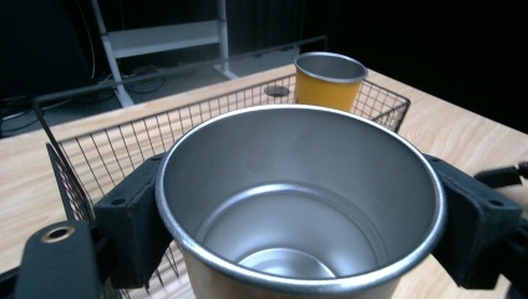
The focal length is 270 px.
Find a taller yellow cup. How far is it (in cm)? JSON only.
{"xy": [333, 81], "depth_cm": 28.5}
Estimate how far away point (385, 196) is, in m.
0.09
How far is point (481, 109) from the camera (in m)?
0.89
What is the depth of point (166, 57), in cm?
208.0
